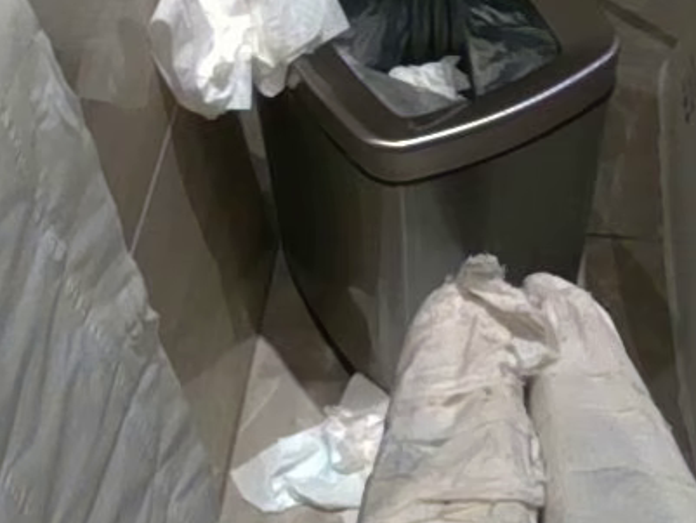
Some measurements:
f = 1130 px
The distance between the lens and the surface at (448, 146) is 63.3 centimetres.
The surface at (580, 75) is at a depth of 64.8 centimetres.
Along the camera's viewing axis, the surface at (99, 44) is 56.6 centimetres out.
Looking through the camera, the surface at (299, 263) is about 83.8 centimetres away.
From the lens, the surface at (37, 237) is about 27.8 centimetres away.
Looking through the camera, the surface at (176, 212) is about 69.8 centimetres away.
The straight-line distance between the surface at (448, 146) and the surface at (580, 75) is 8.9 centimetres.
The scene depth at the surface at (358, 42) is 79.2 centimetres.
